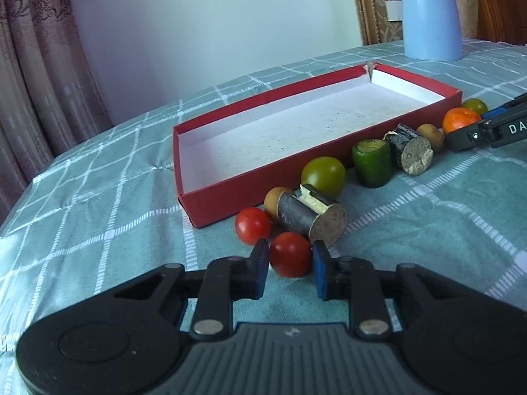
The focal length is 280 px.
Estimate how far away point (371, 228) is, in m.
0.19
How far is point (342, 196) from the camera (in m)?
0.22
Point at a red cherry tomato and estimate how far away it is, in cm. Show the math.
Location: (290, 249)
Endpoints: (290, 232), (290, 277)
Span in pixels = 277 - 232 = 45 px
Actual span ≈ 2.5 cm
Depth = focal length · actual span / span in pixels = 280 · 2.5 / 45 = 15.6 cm
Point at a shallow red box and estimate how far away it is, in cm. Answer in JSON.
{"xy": [252, 145], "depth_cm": 32.7}
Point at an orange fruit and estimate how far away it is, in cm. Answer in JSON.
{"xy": [456, 118], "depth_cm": 23.3}
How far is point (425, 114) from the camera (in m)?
0.26
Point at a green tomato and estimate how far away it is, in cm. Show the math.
Location: (323, 172)
Endpoints: (306, 164), (344, 183)
Span in pixels = √((344 - 306)² + (183 - 164)²) = 42 px
Actual span ≈ 3.2 cm
Depth = focal length · actual span / span in pixels = 280 · 3.2 / 42 = 21.3 cm
